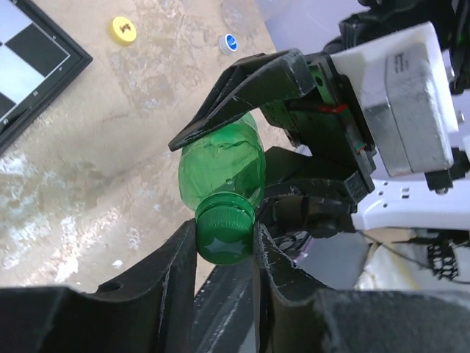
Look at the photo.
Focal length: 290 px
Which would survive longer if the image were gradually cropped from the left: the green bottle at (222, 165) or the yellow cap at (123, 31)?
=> the green bottle
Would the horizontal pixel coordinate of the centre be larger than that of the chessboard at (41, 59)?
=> yes
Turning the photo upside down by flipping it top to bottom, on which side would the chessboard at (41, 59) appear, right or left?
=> left
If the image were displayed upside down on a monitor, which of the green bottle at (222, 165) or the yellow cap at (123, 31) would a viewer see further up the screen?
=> the green bottle
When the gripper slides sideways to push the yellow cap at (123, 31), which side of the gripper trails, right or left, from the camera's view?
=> right
